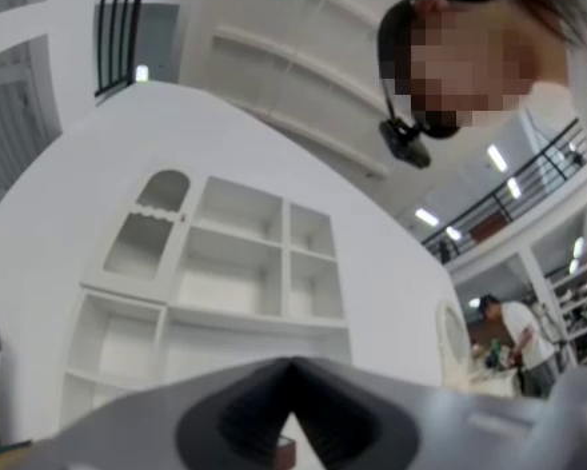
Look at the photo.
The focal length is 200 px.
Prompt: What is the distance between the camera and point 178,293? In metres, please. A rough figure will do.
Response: 0.7m

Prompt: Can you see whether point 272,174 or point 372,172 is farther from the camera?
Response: point 372,172

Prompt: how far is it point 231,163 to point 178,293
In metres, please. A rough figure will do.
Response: 1.0m

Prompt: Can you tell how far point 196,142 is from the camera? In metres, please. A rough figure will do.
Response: 1.4m

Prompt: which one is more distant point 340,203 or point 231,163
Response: point 340,203

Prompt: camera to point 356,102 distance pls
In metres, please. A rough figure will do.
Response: 4.6m

